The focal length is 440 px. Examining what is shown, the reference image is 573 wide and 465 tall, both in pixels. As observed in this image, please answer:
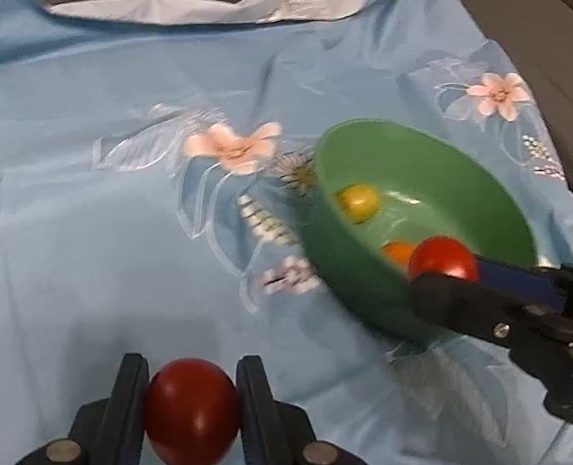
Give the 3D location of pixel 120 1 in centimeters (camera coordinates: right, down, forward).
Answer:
(-21.2, -32.3, 51.6)

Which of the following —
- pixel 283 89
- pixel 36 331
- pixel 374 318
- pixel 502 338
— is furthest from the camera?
pixel 283 89

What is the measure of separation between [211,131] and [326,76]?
273 millimetres

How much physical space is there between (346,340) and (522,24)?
817mm

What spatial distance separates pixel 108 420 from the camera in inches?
3.14

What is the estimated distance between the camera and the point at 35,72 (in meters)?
0.45

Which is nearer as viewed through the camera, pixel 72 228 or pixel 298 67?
pixel 72 228

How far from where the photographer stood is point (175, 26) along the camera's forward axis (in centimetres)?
58.1

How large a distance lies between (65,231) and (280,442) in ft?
0.92

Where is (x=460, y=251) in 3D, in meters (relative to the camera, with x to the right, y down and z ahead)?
(0.068, 0.007, 0.162)

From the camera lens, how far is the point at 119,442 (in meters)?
0.07

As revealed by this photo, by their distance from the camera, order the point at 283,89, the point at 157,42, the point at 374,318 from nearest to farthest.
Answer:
the point at 374,318, the point at 283,89, the point at 157,42

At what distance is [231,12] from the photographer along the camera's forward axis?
23.31 inches

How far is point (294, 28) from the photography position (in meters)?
0.66

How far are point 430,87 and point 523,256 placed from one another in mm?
460

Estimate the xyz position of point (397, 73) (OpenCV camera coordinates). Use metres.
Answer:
(0.205, -0.278, 0.730)

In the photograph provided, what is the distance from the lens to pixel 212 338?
0.916 ft

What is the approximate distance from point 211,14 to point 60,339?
51.8cm

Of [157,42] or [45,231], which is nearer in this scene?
[45,231]

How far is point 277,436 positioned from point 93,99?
17.38 inches

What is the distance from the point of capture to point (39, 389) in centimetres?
21.7

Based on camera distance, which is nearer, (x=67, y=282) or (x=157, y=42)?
(x=67, y=282)

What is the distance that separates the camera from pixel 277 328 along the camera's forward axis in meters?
0.29
